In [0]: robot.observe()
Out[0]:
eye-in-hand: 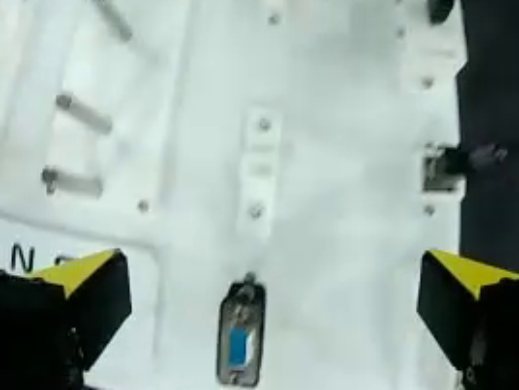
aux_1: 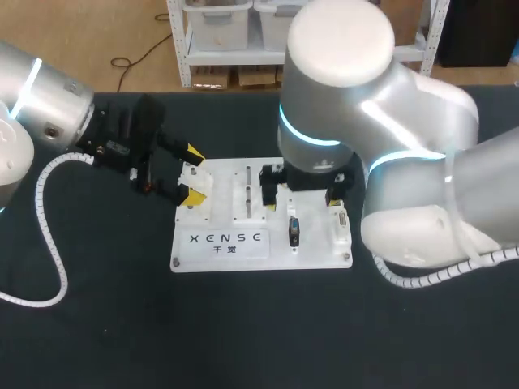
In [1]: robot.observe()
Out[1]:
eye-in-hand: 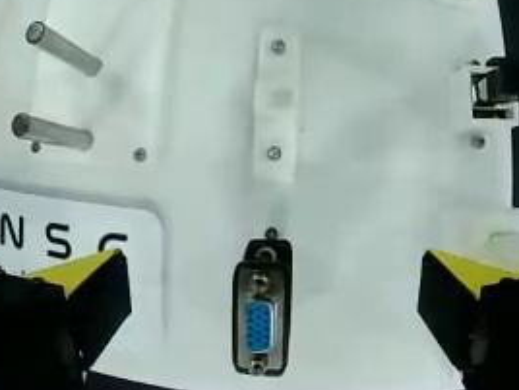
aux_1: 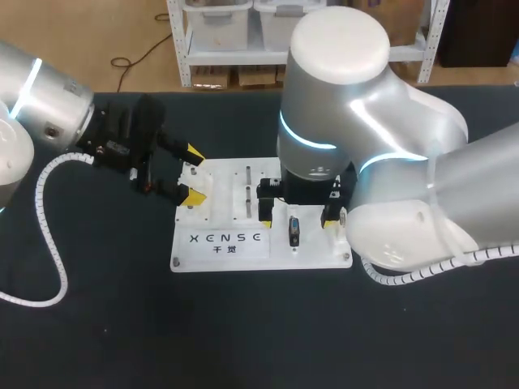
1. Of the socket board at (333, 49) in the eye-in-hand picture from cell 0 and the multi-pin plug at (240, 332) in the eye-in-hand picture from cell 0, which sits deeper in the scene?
the socket board
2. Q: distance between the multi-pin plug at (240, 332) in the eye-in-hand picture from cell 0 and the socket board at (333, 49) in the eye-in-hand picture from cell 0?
14 cm
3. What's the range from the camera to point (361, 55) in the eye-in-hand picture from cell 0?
19 cm
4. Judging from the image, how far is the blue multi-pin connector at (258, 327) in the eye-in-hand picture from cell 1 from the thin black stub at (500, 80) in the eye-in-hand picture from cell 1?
10 cm
